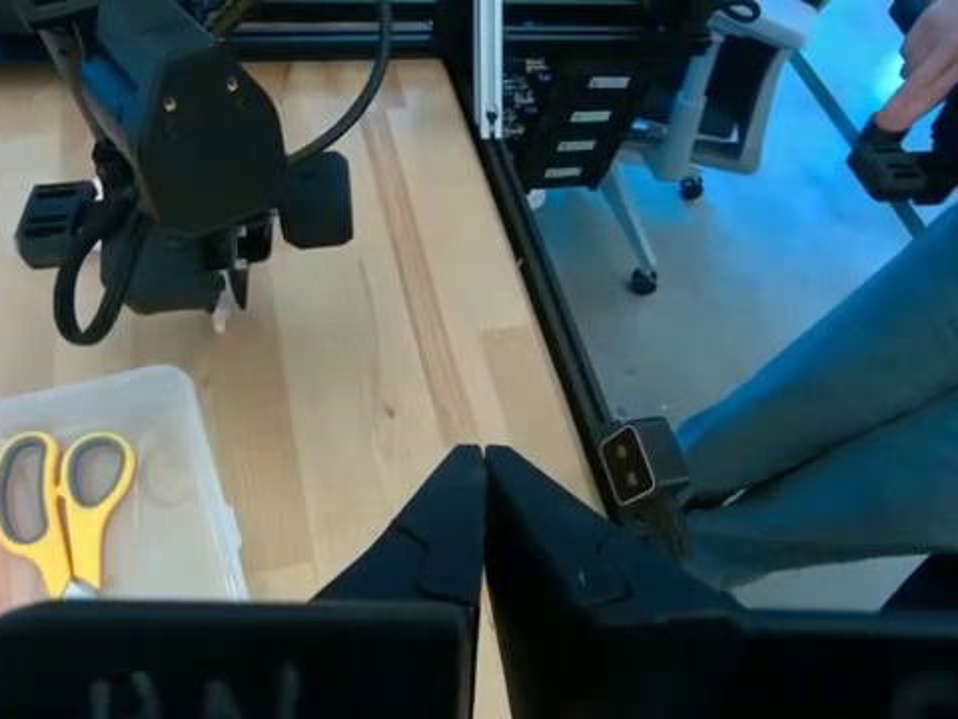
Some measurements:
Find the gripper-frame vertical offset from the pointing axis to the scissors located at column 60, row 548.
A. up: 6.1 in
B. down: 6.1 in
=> B
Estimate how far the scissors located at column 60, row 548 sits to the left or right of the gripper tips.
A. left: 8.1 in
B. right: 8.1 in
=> A
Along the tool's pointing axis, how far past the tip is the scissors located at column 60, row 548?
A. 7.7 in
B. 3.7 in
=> A
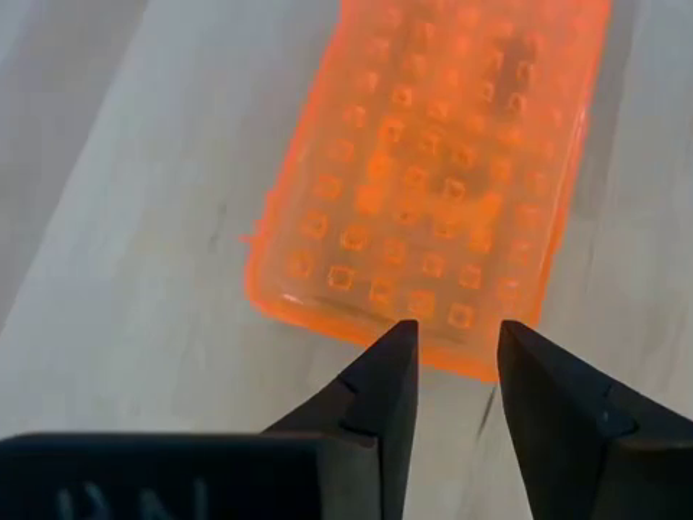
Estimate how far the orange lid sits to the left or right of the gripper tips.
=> left: 0.5 in
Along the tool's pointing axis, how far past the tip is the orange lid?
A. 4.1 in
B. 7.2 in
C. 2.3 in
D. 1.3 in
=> A
